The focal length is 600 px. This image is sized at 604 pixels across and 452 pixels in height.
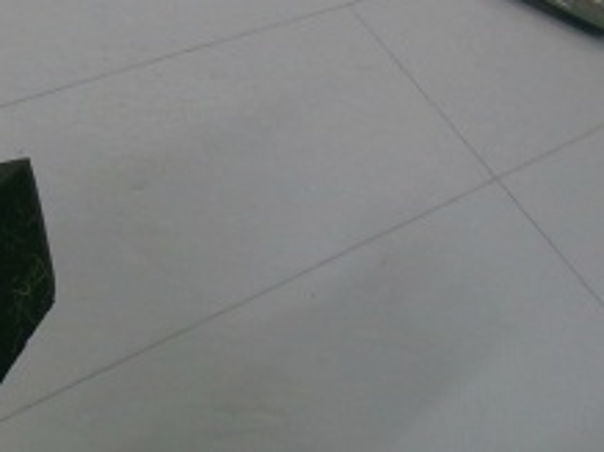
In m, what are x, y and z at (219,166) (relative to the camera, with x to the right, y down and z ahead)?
(-0.026, -0.018, 0.187)

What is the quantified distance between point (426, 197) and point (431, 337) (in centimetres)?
4.8

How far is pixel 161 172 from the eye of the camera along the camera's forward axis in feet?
0.60

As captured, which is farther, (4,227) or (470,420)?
(470,420)

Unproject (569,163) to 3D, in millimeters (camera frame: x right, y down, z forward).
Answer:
(94, -22, 209)

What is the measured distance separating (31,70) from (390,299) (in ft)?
0.45

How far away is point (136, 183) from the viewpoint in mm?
180

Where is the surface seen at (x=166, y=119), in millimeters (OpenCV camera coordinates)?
(-43, -34, 194)

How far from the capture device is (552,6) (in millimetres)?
250

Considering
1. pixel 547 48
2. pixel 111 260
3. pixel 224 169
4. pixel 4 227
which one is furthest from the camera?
pixel 547 48

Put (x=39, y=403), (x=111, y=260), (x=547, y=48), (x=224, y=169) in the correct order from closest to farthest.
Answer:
(x=39, y=403) < (x=111, y=260) < (x=224, y=169) < (x=547, y=48)

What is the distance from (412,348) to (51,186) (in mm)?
114

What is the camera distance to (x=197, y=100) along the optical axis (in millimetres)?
200

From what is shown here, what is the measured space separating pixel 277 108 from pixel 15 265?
0.13m

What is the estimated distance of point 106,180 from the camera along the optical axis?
0.586ft

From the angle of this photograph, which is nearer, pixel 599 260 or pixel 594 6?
pixel 599 260

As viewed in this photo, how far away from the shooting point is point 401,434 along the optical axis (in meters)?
0.15

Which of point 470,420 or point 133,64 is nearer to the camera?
point 470,420

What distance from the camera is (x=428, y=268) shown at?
0.587 ft

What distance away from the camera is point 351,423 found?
152 mm

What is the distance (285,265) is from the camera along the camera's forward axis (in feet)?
0.57

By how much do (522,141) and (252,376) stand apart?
5.00 inches

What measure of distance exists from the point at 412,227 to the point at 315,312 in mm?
43
